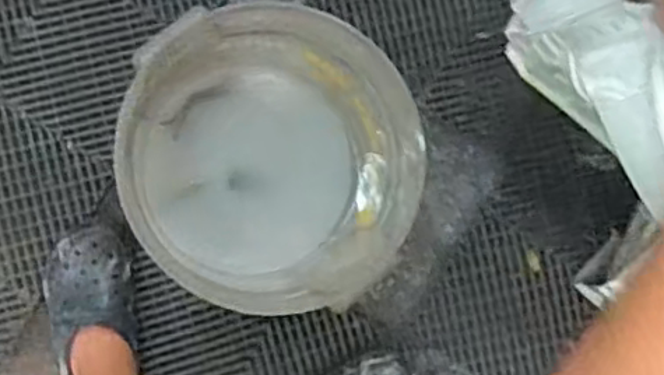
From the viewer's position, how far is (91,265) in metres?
1.023

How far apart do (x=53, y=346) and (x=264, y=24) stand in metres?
0.504

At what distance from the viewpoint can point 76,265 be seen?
1025 millimetres

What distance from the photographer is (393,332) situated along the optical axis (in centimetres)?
115.9

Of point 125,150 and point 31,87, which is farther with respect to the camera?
point 31,87

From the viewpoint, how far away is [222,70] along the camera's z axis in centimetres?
101.8

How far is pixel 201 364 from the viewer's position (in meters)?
1.106

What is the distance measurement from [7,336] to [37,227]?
0.148 m

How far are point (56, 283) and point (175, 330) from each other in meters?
0.164

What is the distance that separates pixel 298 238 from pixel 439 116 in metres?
0.255

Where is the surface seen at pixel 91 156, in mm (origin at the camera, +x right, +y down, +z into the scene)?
(-310, -40, 1067)

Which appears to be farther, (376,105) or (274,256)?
(274,256)

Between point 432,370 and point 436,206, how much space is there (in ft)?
0.724

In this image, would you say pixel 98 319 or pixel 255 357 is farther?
pixel 255 357

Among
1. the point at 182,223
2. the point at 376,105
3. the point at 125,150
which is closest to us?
the point at 125,150

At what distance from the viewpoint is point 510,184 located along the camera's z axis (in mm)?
1162

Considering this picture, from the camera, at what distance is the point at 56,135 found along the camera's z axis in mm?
1058

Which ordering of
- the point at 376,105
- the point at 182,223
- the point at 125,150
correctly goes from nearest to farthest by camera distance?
the point at 125,150, the point at 376,105, the point at 182,223

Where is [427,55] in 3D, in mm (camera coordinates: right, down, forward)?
(127, -178, 1139)

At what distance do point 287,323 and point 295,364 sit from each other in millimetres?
55

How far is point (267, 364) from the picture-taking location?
3.708 ft

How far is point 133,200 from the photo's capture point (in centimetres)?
84.2

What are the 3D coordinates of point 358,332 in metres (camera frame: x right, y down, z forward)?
(0.035, 0.195, 1.155)
